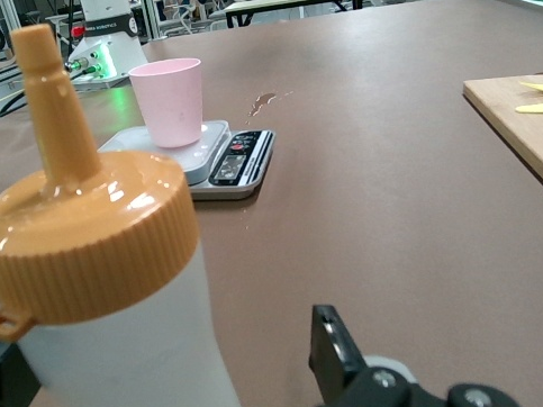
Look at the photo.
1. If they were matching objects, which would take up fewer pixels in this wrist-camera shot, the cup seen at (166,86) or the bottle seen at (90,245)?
the cup
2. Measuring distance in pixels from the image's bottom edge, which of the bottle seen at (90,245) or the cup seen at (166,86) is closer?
the bottle
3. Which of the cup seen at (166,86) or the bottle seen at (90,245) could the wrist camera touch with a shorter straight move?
the bottle
